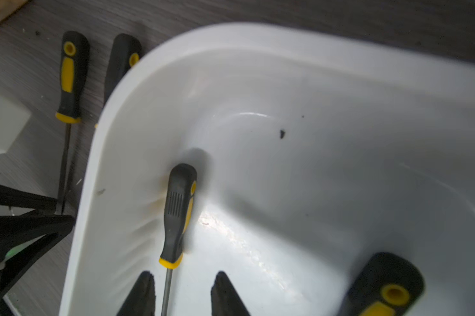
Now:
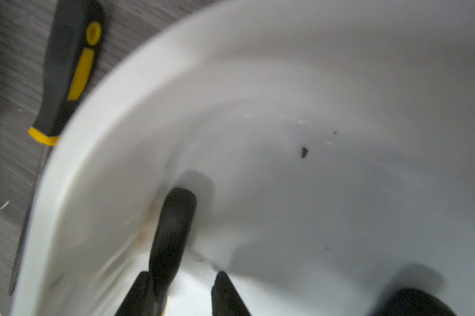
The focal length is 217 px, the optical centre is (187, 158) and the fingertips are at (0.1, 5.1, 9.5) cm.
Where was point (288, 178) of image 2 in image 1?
[271, 154]
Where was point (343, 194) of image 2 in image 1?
[316, 167]
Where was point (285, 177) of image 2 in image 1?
[269, 154]
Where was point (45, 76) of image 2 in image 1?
[105, 90]
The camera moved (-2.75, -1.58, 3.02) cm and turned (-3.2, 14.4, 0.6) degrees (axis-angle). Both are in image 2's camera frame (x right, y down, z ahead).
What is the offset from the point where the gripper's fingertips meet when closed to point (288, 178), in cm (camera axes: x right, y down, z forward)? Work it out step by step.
In image 1: (271, 154)
Lens distortion: small
Corrected for the turn = (271, 154) rotated by (3.2, -14.4, -0.6) degrees = (213, 142)
Parallax in x = 213 − 288 = -75 px
Pixels from centre = 213 − 187 = 26 px
Depth = (focal length × move right − pixels from centre × move ahead) / parallax = (217 × (-2.75) − 26 × 3.02) / (-75) = (-596.75 − 78.52) / (-75) = -675.27 / (-75) = 9.0 cm
Right of the camera = (x − centre x) × depth / focal length = (288 − 187) × 9.0 / 217 = 4.2 cm
Down from the camera = (y − centre y) × depth / focal length = (178 − 158) × 9.0 / 217 = 0.8 cm
From the fingertips = (right, down, depth) − fingertips = (4.2, 0.8, 9.0) − (0.1, 5.1, 9.5) = (4.1, -4.3, -0.5) cm
Would closing now pinch that exact spot? no
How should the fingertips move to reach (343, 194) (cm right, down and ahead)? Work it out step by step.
In image 1: (316, 167)
Lens distortion: small
Corrected for the turn = (316, 167) rotated by (3.2, -14.4, -0.6) degrees = (251, 154)
Parallax in x = 251 − 343 = -92 px
Pixels from centre = 251 − 187 = 64 px
Depth = (focal length × move right − pixels from centre × move ahead) / parallax = (217 × (-2.75) − 64 × 3.02) / (-92) = (-596.75 − 193.28) / (-92) = -790.03 / (-92) = 8.6 cm
Right of the camera = (x − centre x) × depth / focal length = (343 − 187) × 8.6 / 217 = 6.2 cm
Down from the camera = (y − centre y) × depth / focal length = (194 − 158) × 8.6 / 217 = 1.4 cm
From the fingertips = (right, down, depth) − fingertips = (6.2, 1.4, 8.6) − (0.1, 5.1, 9.5) = (6.1, -3.7, -0.9) cm
Would closing now pinch that exact spot? no
